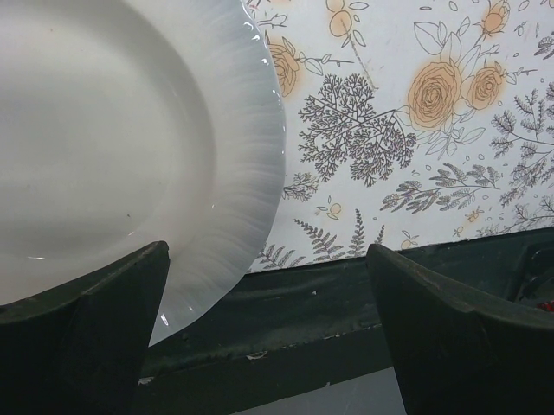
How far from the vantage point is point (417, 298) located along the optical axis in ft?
0.332

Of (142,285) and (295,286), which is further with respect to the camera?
(295,286)

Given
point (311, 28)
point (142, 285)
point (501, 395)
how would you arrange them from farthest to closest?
1. point (311, 28)
2. point (142, 285)
3. point (501, 395)

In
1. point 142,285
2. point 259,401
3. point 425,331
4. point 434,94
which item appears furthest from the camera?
point 259,401

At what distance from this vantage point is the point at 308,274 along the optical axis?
0.749 feet

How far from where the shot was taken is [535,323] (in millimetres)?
63

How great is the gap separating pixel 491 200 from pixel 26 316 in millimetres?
296

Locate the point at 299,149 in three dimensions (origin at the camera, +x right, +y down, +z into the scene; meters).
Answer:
(0.016, -0.034, 0.187)

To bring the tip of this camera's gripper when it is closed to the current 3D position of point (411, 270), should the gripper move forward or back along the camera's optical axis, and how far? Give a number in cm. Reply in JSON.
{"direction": "back", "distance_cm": 4.0}

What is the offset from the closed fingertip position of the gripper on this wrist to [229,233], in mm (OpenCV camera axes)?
(-16, -8, 1)

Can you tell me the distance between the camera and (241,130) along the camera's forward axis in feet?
0.445

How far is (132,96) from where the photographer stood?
0.453ft

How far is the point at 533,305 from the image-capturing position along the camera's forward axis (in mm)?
345

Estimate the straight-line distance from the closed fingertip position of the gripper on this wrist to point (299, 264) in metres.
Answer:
0.074

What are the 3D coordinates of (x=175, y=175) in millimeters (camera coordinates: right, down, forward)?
(-42, -16, 151)

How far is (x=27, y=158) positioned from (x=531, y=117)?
1.014 ft

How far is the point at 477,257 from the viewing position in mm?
288

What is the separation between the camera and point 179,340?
210 mm

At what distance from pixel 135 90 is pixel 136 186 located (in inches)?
1.63

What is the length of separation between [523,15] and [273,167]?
19.2cm

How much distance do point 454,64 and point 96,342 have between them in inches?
8.97

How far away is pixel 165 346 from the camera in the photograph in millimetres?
208

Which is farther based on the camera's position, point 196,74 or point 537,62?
point 537,62

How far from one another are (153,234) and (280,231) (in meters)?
0.076

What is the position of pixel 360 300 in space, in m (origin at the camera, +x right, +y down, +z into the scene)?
(0.068, 0.068, 0.257)

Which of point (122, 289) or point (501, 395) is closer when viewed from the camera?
point (501, 395)

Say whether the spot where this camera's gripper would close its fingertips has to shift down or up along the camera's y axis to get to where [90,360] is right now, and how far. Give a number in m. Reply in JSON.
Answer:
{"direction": "down", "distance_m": 0.020}
